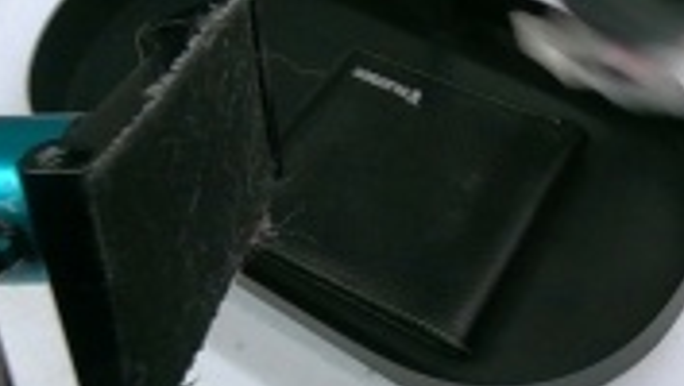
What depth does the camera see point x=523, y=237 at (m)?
Roughly 0.297 m.
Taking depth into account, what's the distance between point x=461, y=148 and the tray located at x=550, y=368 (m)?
Roughly 0.088 m.
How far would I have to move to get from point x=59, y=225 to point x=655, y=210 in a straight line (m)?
Roughly 0.267 m.
